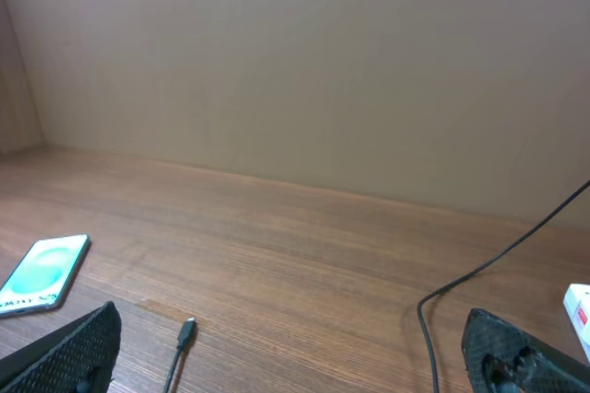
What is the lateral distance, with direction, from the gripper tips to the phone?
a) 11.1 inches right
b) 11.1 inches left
b) 11.1 inches left
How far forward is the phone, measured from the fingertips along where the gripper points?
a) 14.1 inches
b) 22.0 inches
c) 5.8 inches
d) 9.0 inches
d) 9.0 inches
